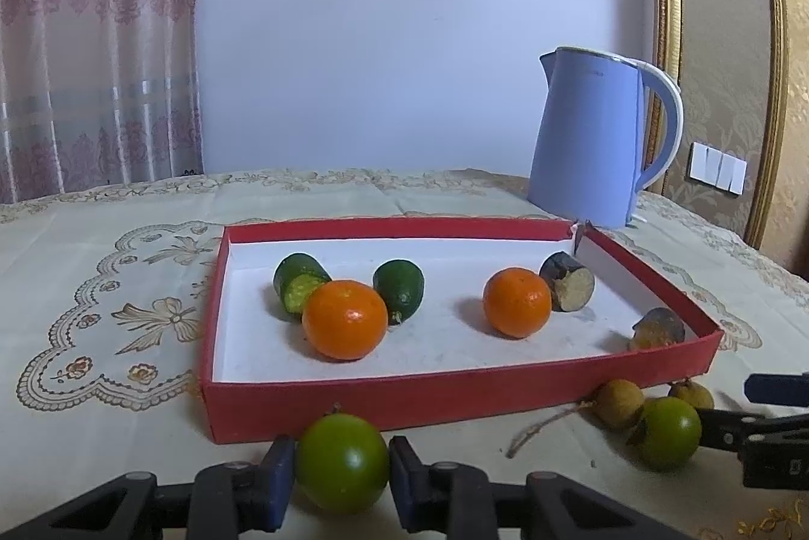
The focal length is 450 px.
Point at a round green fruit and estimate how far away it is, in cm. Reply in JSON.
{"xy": [342, 464], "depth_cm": 13.4}
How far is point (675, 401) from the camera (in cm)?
17.4
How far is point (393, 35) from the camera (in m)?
0.95
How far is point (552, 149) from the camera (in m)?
0.50
